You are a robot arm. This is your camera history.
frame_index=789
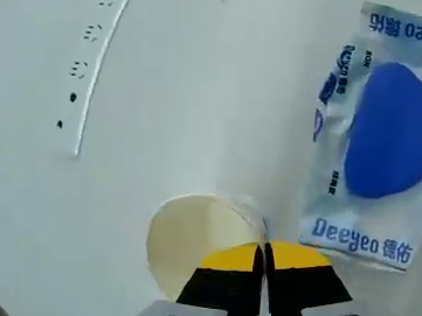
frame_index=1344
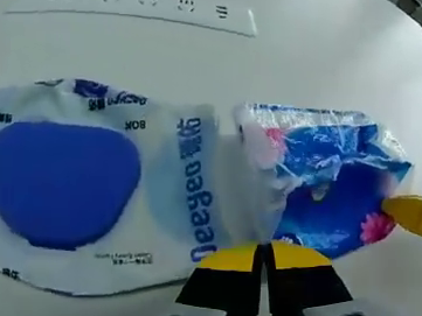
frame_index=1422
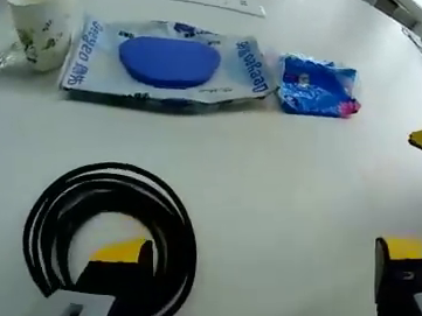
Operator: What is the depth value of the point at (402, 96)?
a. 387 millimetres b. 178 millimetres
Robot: a
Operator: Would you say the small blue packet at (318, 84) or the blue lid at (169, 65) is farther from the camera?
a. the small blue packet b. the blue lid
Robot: a
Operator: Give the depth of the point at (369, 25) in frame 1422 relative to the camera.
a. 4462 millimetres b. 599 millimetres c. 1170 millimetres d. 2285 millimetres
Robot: b
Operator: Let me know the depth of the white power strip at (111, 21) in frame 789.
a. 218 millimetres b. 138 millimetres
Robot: a
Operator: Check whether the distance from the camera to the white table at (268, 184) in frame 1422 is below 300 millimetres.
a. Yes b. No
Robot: a
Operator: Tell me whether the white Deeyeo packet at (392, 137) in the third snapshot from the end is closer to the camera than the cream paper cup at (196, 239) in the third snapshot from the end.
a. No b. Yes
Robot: a
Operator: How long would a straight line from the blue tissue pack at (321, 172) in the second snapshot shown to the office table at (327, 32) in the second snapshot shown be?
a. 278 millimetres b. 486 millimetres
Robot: a
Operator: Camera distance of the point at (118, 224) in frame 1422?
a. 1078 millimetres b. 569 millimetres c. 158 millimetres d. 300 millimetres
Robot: c
